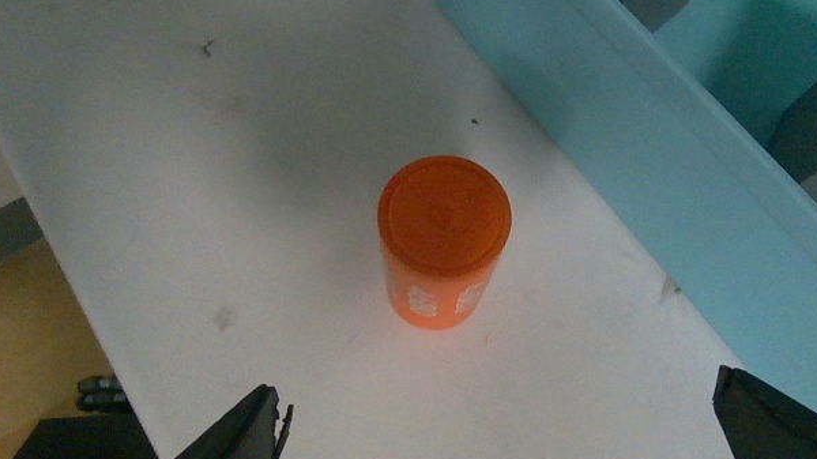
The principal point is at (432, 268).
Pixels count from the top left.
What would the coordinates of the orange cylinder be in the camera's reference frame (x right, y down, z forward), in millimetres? (4, -20, 178)
